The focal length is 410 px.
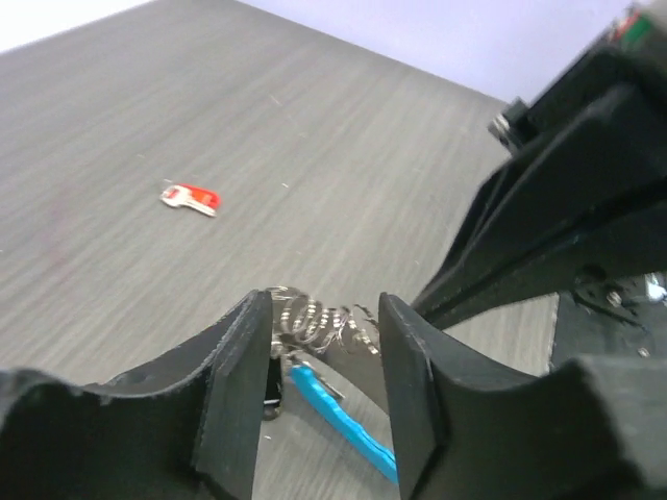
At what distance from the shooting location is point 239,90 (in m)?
0.53

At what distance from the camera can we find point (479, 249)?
0.15 m

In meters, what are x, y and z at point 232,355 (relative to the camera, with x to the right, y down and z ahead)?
(-0.022, 0.022, 0.089)

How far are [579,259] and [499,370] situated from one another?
0.223ft

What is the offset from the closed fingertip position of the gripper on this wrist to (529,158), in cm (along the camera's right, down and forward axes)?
(7.5, -5.3, 0.1)

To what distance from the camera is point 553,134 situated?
130mm

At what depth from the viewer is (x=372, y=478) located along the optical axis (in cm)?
25.9

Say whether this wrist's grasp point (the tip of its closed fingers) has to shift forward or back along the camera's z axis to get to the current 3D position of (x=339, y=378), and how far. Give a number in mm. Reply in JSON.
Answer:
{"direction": "forward", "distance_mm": 150}

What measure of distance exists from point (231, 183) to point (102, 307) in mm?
170

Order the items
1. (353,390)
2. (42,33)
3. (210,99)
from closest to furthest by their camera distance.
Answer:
(353,390), (210,99), (42,33)

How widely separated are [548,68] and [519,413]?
0.69 m

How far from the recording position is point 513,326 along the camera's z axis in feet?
1.17

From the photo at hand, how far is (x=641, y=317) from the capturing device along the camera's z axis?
0.38m

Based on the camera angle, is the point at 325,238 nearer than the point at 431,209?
Yes

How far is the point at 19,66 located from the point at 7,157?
0.581ft

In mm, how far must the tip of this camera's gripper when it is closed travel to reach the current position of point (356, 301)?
200

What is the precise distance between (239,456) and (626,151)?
0.383 feet

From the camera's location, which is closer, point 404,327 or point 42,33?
point 404,327

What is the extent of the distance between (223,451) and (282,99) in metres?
0.51

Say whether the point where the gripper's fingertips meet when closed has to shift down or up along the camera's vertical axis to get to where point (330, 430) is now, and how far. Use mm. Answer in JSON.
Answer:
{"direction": "down", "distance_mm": 102}

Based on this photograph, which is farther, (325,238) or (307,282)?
(325,238)

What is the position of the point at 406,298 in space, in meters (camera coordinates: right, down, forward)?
(0.063, 0.040, 0.356)

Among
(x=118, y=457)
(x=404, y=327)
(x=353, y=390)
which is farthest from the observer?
(x=353, y=390)

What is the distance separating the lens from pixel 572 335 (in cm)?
35.7

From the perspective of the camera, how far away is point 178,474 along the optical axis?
6.4 cm

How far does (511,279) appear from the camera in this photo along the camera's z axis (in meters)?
0.14

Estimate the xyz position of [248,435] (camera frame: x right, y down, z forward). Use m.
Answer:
(-0.022, 0.048, 0.106)
